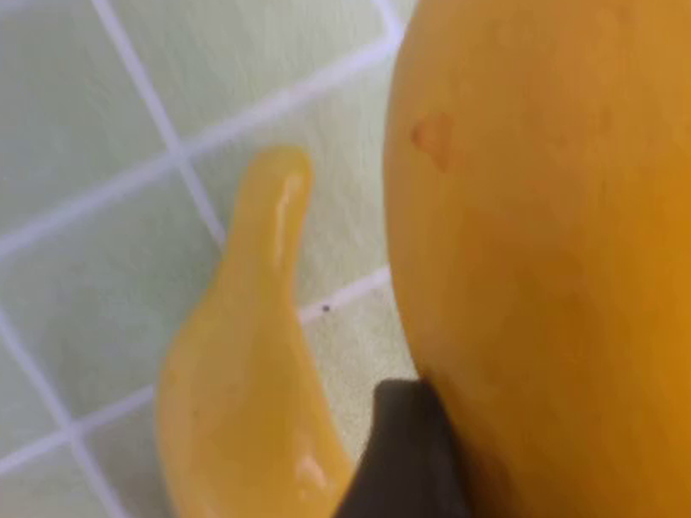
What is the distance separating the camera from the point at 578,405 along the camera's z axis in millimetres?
81

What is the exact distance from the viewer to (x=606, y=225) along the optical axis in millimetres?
78

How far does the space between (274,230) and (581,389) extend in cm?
11.4

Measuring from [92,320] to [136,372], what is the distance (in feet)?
0.04

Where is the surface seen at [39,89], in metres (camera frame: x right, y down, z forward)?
(-0.058, -0.032, 0.193)

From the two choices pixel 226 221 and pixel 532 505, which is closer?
pixel 532 505

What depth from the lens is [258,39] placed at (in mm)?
190

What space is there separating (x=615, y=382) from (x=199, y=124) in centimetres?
12.9

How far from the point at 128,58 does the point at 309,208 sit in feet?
0.14

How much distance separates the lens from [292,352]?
0.628 ft

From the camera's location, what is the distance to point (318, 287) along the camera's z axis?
0.658 ft

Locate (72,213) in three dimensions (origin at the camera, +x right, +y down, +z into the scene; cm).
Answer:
(-5.3, -0.9, 19.8)

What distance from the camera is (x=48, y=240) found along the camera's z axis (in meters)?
0.20

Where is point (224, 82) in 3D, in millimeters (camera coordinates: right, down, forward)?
(-23, -33, 192)

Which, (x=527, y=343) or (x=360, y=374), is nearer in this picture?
(x=527, y=343)

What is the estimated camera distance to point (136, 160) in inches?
7.70

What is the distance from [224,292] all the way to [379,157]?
0.04 m

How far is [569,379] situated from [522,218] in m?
0.01

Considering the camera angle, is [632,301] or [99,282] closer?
[632,301]

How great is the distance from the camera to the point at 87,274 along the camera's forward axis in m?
0.20

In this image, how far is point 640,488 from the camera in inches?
3.14
